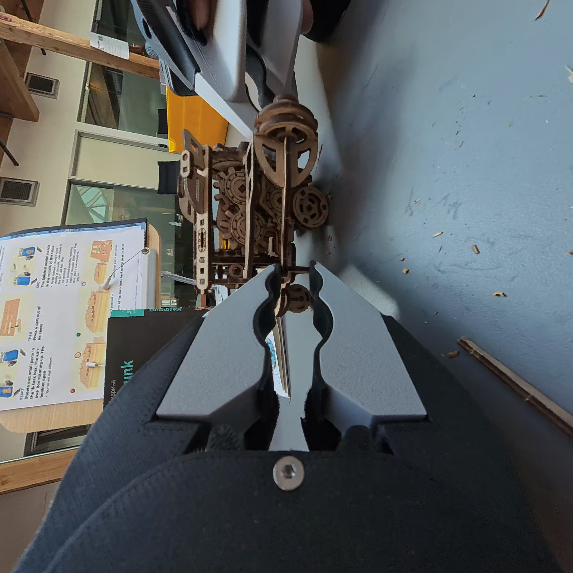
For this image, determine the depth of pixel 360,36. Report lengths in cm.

14.0cm, roughly.

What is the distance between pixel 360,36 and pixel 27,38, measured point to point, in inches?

Somewhere around 213.6in.

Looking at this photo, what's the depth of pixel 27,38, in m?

Its depth is about 3.421m.

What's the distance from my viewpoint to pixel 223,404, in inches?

About 2.6in.

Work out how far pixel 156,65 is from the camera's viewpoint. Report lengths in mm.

Approximately 3755mm.

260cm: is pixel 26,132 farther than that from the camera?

yes

